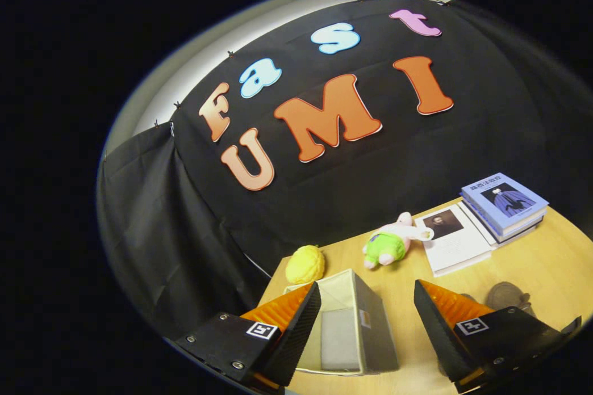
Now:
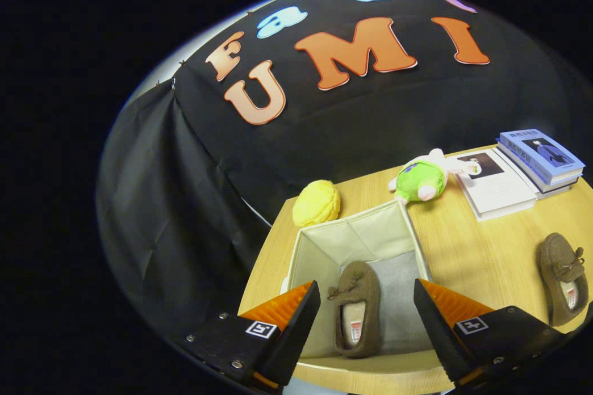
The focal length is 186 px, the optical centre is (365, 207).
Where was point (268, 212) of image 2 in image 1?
[268, 266]
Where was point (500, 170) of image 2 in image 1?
[460, 226]
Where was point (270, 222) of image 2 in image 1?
[269, 275]
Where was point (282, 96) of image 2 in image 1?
[270, 166]
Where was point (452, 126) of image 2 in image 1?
[424, 183]
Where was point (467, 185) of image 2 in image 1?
[426, 247]
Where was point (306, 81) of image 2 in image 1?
[288, 152]
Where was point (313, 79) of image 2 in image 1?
[294, 151]
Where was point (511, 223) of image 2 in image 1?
[468, 276]
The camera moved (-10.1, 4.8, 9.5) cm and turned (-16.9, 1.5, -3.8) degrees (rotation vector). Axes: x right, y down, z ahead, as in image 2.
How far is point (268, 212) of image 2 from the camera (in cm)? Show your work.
In image 1: (268, 266)
Lens distortion: too large to triangulate
Depth by eye: about 106.0 cm
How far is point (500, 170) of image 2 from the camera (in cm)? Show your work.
In image 1: (460, 226)
Lens distortion: too large to triangulate
Depth by eye: about 40.9 cm
